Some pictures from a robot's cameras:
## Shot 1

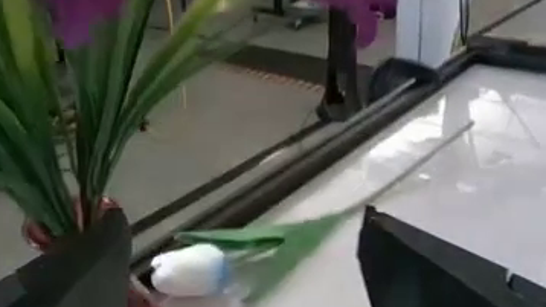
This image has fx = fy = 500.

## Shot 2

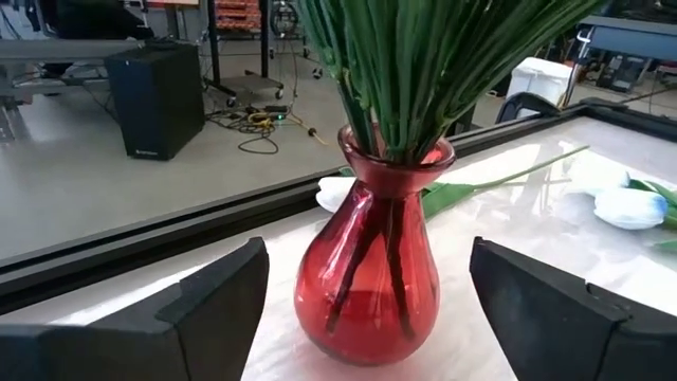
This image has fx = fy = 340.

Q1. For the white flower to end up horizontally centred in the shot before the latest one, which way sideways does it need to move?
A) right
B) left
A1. A

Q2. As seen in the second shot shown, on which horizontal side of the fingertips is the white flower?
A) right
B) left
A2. A

